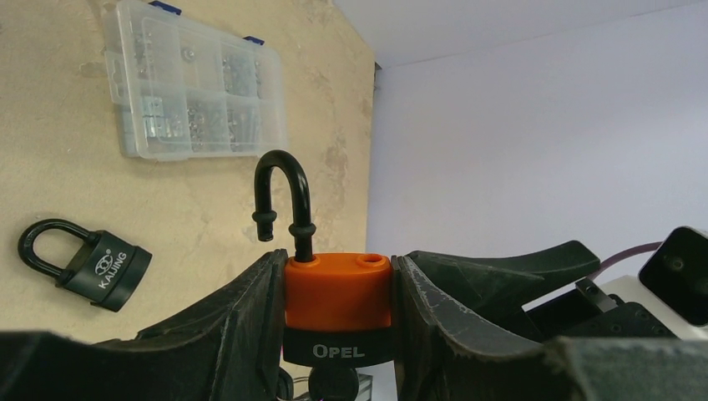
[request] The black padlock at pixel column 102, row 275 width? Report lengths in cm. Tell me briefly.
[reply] My estimate is 4.7 centimetres.
